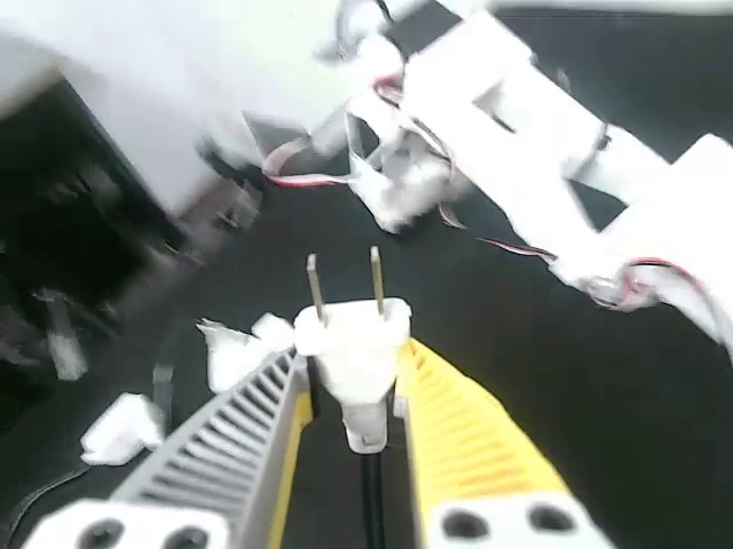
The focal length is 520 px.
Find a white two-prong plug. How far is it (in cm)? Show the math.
Location: (355, 340)
Opposite edges: (296, 335), (398, 357)
Apparent span = sqrt((398 - 296)^2 + (357 - 335)^2) = 104 px
Real span ≈ 2.5 cm
Distance = focal length * real span / apparent span = 520 * 2.5 / 104 = 12.5 cm
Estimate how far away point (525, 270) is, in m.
0.428
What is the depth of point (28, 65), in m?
1.340
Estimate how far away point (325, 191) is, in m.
0.585
